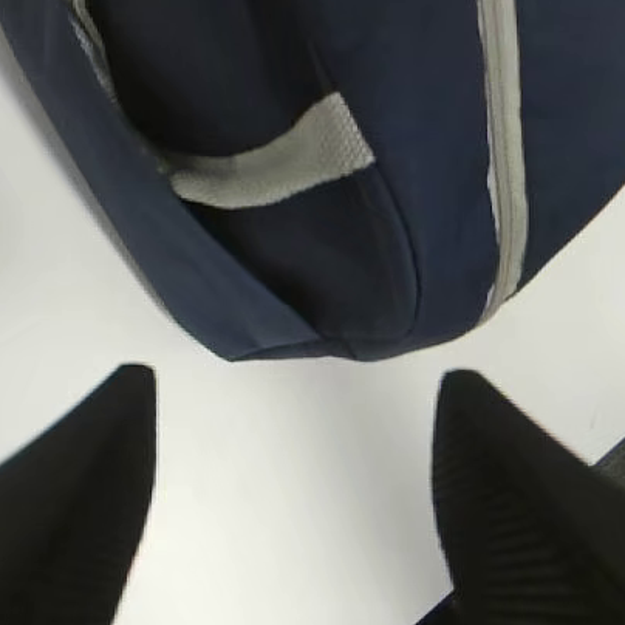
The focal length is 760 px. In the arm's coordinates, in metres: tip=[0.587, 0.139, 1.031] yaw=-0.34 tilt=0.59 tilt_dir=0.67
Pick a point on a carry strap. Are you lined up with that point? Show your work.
Carry strap: pixel (262, 172)
Spot straight below the gripper: (112, 382)
Gap right in the picture ≈ 0.027 m
Gap up in the picture ≈ 0.073 m
Picture right, in the arm's axes = (cos(yaw), sin(yaw)) = (cos(-0.34), sin(-0.34)) = (0.943, -0.333)
Picture up, in the arm's axes = (-sin(yaw), cos(yaw)) = (0.333, 0.943)
Move = gap right * picture right + gap up * picture up = 0.027 * (0.943, -0.333) + 0.073 * (0.333, 0.943) = (0.050, 0.060) m
Target = tip + move = (0.587, 0.139) + (0.050, 0.060) = (0.637, 0.199) m
Distance to move = sqrt(0.050^2 + 0.060^2) = 0.078 m
Lined up (within 0.02 m)? 0.078 >= 0.02, so no
